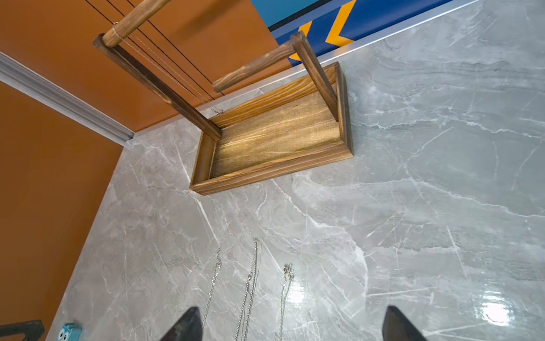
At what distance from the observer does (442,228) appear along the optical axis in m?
0.27

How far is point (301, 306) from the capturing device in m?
0.32

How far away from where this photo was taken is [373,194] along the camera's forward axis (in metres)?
0.33

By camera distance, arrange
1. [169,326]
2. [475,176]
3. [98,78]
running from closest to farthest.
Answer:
[475,176] < [169,326] < [98,78]

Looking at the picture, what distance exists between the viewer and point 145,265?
21.23 inches

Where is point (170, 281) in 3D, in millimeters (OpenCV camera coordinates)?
(-179, 185, 476)

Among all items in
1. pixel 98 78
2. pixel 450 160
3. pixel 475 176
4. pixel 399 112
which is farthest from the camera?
pixel 98 78

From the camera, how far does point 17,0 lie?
53.5cm

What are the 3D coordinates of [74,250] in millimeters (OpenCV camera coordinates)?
(-520, 197, 728)

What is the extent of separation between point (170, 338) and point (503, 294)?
286 mm

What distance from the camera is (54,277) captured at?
68.6cm

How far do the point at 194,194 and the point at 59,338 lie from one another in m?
0.39

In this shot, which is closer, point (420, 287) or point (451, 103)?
point (420, 287)

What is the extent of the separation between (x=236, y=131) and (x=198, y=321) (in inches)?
18.77

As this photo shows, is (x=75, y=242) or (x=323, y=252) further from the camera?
(x=75, y=242)

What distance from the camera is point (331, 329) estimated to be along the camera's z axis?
29.2 centimetres

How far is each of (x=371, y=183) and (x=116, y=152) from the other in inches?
32.39

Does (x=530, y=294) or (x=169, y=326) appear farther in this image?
(x=169, y=326)

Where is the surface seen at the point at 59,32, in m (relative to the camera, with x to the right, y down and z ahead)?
(-0.447, -0.271, 0.585)

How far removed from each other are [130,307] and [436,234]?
0.54 m

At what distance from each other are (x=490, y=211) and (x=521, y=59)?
18.5cm

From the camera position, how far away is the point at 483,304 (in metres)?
0.23

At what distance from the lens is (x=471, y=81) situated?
0.32 meters
